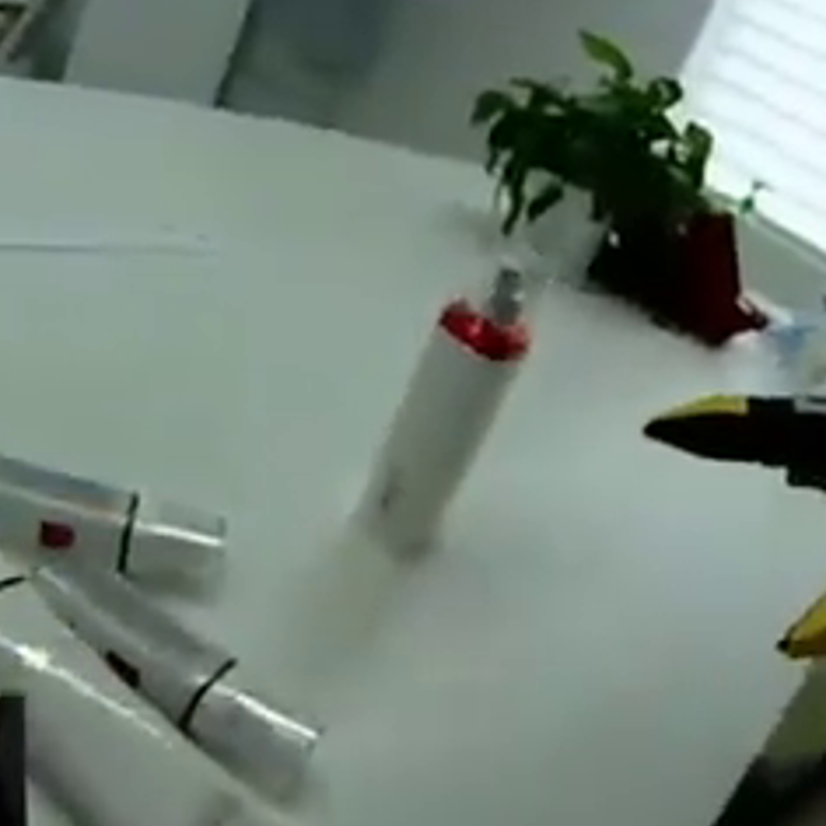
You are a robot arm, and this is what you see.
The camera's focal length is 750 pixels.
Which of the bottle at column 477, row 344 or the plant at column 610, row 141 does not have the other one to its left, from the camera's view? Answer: the bottle
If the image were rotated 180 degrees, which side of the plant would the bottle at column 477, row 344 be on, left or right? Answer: right
